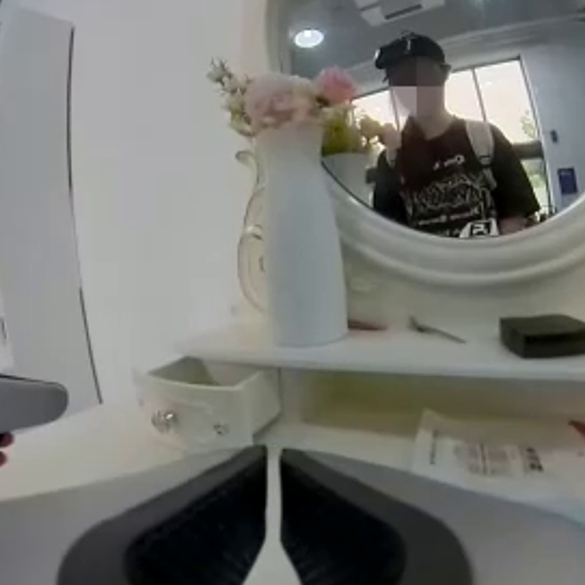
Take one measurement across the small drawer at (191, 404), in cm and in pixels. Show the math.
Physical span ≈ 14.8 cm
Edges: (141, 404), (279, 404)
Apparent span = 279 - 141 = 138 px
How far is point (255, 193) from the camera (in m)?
0.451
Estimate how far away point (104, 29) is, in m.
0.700
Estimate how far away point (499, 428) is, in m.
0.265
